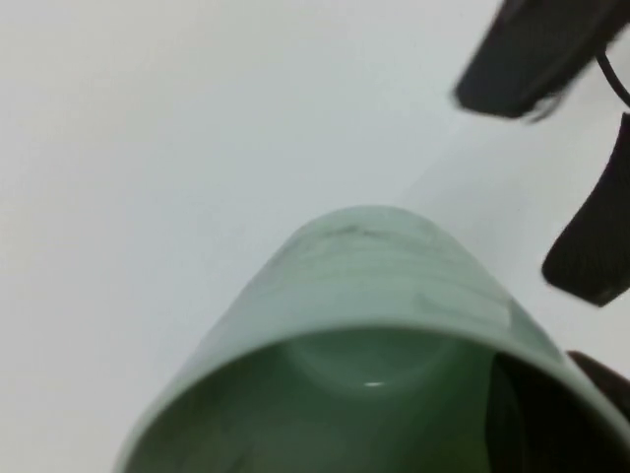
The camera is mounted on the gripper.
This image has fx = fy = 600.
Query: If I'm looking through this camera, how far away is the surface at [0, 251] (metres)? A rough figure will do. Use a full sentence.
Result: The distance between the lens and the surface at [0, 251] is 0.37 m.
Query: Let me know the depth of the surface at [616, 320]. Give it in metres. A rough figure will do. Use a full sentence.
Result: The surface at [616, 320] sits 0.35 m from the camera.
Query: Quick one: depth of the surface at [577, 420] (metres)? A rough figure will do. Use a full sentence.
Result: The distance from the camera to the surface at [577, 420] is 0.09 m.
